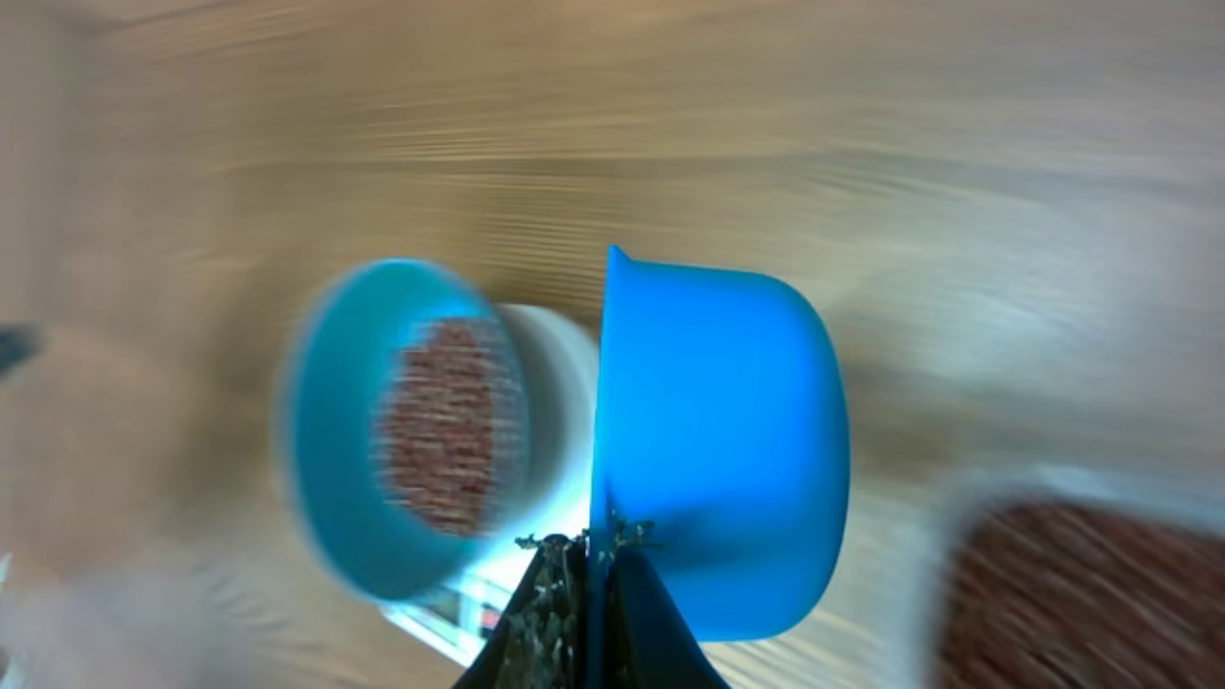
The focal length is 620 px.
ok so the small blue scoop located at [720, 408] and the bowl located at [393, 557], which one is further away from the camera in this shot The bowl
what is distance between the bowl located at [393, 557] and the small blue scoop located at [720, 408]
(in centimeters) Roughly 28.6 centimeters
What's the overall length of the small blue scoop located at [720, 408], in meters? Roughly 0.069 meters
